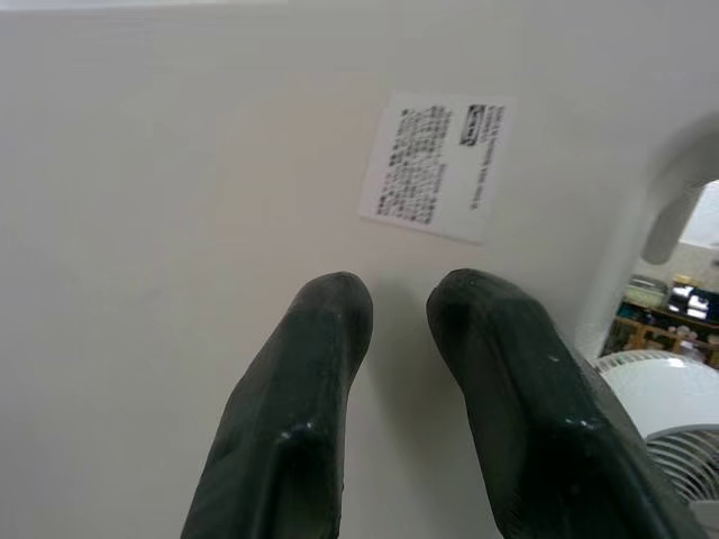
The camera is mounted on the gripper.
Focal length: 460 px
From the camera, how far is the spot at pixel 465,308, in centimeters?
About 8.1 cm from the camera.
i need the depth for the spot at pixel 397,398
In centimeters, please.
10.3 cm from the camera.
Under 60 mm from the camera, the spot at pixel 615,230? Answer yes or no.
No.
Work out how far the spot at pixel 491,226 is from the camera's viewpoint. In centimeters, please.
Looks like 10.1 cm.
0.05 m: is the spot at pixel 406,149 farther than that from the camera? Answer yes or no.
Yes.
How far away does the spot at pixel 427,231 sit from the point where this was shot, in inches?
Its depth is about 4.3 in.
